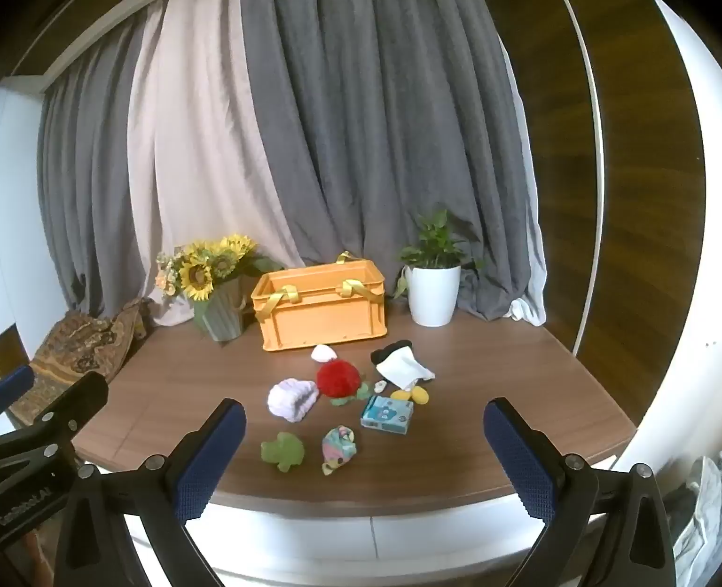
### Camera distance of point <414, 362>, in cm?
It's roughly 50 cm from the lens.

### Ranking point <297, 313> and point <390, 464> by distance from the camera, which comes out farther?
That's point <297, 313>.

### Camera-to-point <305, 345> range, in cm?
Its depth is about 64 cm.

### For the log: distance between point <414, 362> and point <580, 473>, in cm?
Just about 45 cm.

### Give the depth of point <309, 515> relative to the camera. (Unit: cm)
Point <309, 515> sits about 30 cm away.

